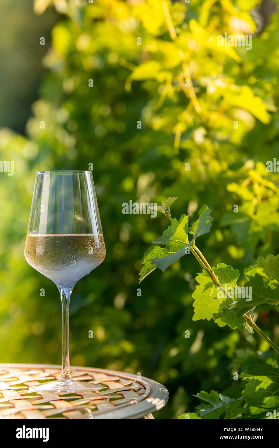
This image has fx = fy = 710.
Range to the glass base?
75.7 cm
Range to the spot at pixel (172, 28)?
99.1 cm
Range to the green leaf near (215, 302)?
67.3 cm
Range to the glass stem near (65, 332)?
77.3 cm
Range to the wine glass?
74.8 cm
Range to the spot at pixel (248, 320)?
68.4 cm
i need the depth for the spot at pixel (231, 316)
67.3 cm
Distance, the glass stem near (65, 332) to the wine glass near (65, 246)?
9.8 cm
